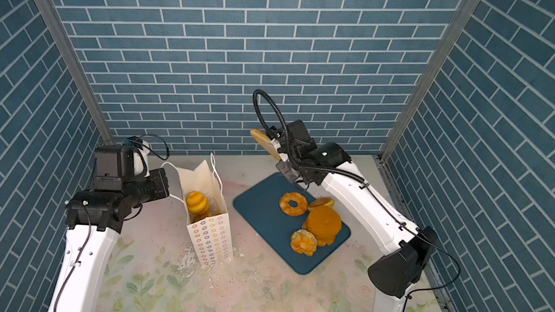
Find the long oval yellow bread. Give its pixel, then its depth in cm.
(198, 205), 89.7 cm
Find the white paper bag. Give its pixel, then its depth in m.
(208, 218), 0.724 m
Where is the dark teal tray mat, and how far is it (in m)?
(260, 204), 1.069 m
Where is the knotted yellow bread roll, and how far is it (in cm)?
(303, 241), 89.3 cm
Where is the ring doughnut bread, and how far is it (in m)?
(302, 204), 1.047 m
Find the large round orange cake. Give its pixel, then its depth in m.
(324, 222), 0.923 m
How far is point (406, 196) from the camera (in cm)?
113.7
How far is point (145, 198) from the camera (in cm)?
59.6
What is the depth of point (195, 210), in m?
0.901
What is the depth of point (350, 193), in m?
0.526
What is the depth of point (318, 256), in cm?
92.6
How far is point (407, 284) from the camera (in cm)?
51.5
